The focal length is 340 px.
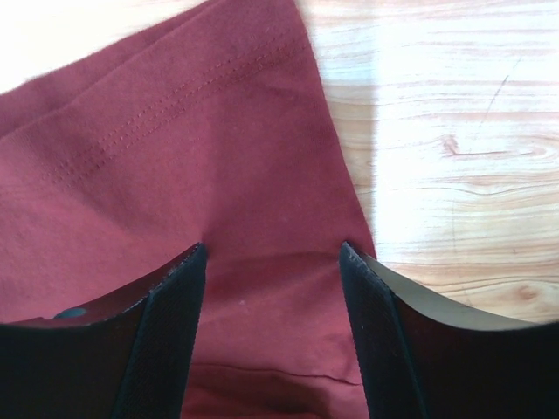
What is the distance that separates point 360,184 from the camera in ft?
0.46

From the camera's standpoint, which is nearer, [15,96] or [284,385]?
[15,96]

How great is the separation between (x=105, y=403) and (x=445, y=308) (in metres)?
0.08

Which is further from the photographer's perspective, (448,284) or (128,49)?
(448,284)

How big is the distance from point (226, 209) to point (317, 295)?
57mm

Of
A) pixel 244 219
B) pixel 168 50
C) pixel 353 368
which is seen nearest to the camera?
pixel 168 50

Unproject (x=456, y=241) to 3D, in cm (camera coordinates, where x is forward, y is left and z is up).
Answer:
(14.7, -7.9, -1.5)

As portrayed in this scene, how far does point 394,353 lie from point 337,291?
66mm

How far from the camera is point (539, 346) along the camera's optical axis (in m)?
0.04

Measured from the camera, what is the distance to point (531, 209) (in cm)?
14.1

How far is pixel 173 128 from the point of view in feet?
0.42

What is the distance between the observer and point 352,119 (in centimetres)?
13.0

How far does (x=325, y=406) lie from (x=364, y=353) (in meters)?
0.09

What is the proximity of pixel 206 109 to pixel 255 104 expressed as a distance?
0.02 metres

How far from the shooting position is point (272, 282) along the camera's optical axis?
150mm

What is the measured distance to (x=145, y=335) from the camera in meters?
0.08

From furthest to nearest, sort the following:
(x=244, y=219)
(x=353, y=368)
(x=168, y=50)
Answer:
1. (x=353, y=368)
2. (x=244, y=219)
3. (x=168, y=50)

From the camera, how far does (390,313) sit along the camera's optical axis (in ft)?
0.30

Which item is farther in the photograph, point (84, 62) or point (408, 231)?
point (408, 231)

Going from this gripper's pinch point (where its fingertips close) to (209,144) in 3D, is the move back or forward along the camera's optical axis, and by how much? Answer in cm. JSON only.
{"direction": "back", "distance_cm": 1.9}

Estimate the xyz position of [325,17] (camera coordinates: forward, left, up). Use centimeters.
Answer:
(11.8, -1.7, 6.7)

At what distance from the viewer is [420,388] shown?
72mm

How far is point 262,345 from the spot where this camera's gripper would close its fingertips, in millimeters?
51

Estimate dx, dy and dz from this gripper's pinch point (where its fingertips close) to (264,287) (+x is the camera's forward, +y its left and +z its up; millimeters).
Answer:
(2, 4, -15)

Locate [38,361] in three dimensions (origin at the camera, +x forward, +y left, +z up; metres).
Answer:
(0.050, 0.036, -0.023)

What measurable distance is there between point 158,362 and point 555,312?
0.586 ft

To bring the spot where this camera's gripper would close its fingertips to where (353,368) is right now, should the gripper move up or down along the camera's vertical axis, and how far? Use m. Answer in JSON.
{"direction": "down", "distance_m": 0.062}
